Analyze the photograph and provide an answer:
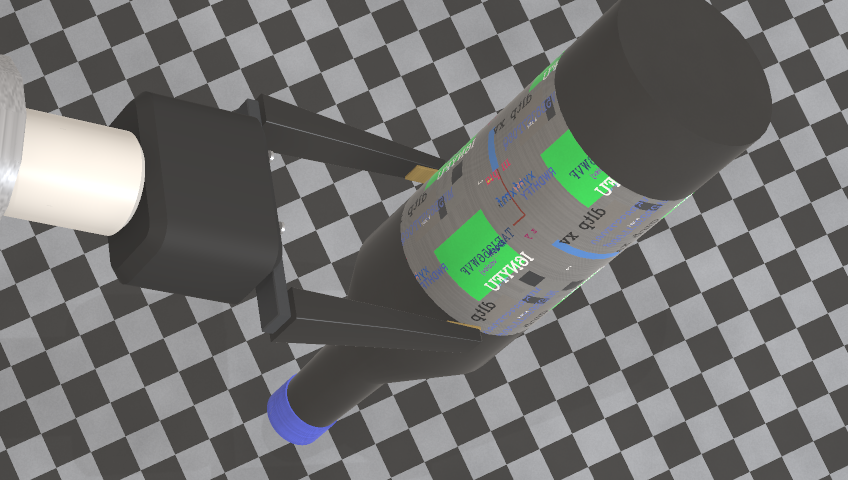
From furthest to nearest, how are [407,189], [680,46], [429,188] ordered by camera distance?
[407,189] > [429,188] > [680,46]

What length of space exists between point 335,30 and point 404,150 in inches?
6.80

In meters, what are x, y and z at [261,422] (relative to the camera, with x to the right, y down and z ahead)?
(-0.078, 0.088, 1.067)

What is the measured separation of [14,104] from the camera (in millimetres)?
796

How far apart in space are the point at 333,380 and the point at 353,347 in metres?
0.03

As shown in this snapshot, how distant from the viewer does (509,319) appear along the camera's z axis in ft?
3.02

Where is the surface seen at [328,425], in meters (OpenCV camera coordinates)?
(-0.045, 0.087, 1.035)

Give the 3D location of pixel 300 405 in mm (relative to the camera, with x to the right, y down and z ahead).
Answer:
(-57, 77, 1024)

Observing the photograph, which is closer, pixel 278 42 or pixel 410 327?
pixel 410 327

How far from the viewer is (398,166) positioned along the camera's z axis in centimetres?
95.2

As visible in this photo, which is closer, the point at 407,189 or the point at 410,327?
the point at 410,327

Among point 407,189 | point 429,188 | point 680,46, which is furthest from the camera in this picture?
point 407,189

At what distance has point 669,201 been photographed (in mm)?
864

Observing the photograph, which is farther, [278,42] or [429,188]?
[278,42]

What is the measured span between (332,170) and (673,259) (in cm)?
17.5

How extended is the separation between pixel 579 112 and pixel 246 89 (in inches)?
11.50

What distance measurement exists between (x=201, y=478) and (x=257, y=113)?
0.23 m

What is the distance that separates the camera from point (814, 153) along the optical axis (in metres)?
1.12

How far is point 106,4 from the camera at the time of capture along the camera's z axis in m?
1.10

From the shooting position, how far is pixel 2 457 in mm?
1053

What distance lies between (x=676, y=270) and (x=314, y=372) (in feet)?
0.66

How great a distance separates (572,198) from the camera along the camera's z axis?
2.829 feet

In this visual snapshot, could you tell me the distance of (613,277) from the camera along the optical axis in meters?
1.10
